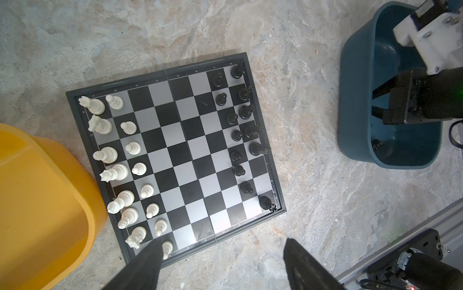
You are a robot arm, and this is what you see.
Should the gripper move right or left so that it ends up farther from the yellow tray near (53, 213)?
right
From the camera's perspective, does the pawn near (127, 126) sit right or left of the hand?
left
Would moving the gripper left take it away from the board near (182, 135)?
no
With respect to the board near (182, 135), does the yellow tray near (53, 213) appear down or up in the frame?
down
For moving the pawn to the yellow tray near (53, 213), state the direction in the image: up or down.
down
